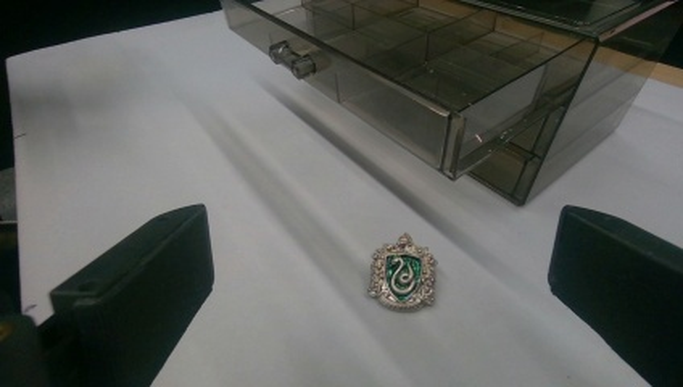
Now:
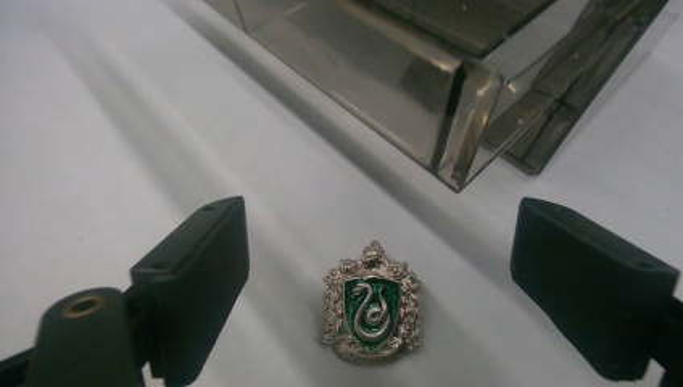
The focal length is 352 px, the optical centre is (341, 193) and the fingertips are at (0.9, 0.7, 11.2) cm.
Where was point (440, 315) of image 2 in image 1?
[449, 285]
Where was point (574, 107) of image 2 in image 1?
[540, 156]
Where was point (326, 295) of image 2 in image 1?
[373, 265]
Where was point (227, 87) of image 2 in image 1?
[305, 141]
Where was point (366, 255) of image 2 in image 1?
[400, 240]
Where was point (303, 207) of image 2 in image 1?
[357, 216]
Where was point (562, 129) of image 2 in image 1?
[534, 171]
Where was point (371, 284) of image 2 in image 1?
[403, 258]
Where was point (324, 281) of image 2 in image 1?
[372, 256]
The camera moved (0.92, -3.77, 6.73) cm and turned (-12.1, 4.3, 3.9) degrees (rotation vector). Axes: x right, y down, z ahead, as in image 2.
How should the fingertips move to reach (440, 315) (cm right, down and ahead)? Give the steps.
In image 1: (449, 285)
Lens distortion: small
With the camera's turn undone = (449, 285) rotated by (12.1, -4.3, -3.9) degrees = (421, 201)
Shift in y = 201 - 315 = -114 px
Pixels from centre = 201 - 193 = 8 px
Depth = (focal length × move down - pixels from centre × move ahead) / shift = (352 × (-3.77) - 8 × 6.73) / (-114) = (-1327.04 - 53.84) / (-114) = -1380.88 / (-114) = 12.1 cm
Right of the camera = (x - centre x) × depth / focal length = (440 - 341) × 12.1 / 352 = 3.4 cm
Down from the camera = (y - centre y) × depth / focal length = (315 - 193) × 12.1 / 352 = 4.2 cm
Offset = (right, down, depth) - fingertips = (3.4, 4.2, 12.1) - (0.9, 0.7, 11.2) = (2.5, 3.5, 0.9) cm
Is that point where the fingertips would close? no
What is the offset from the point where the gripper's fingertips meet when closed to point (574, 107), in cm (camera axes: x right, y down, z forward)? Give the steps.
In image 1: (540, 156)
Lens distortion: small
With the camera's turn undone = (540, 156) rotated by (12.1, -4.3, -3.9) degrees = (510, 68)
Shift in x = 510 - 574 = -64 px
Pixels from centre = 510 - 341 = 169 px
Depth = (focal length × move right - pixels from centre × move ahead) / shift = (352 × 0.92 - 169 × 6.73) / (-64) = (323.84 - 1137.37) / (-64) = -813.53 / (-64) = 12.7 cm
Right of the camera = (x - centre x) × depth / focal length = (574 - 341) × 12.7 / 352 = 8.4 cm
Down from the camera = (y - centre y) × depth / focal length = (107 - 193) × 12.7 / 352 = -3.1 cm
Offset = (right, down, depth) - fingertips = (8.4, -3.1, 12.7) - (0.9, 0.7, 11.2) = (7.5, -3.8, 1.5) cm
Is that point where the fingertips would close? no
